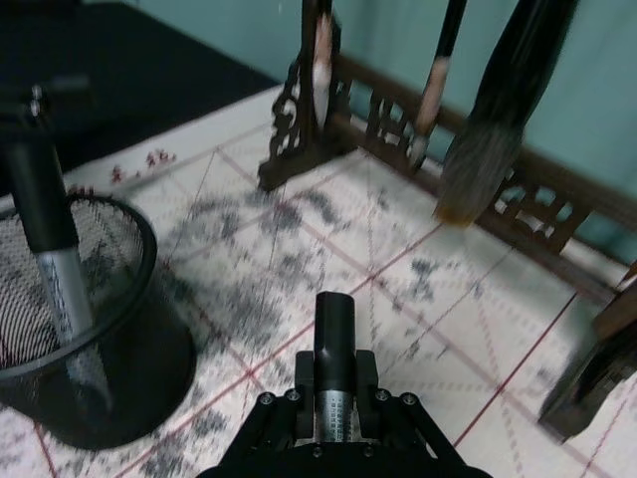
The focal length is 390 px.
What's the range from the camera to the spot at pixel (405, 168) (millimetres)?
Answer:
253 mm
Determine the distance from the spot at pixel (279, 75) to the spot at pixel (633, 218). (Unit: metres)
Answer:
0.397 m
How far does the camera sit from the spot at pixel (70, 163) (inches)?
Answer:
13.6 in
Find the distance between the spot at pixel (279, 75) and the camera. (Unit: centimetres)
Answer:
46.7 cm
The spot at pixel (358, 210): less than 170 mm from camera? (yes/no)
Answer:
No
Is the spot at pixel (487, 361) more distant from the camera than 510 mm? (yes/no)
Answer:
No
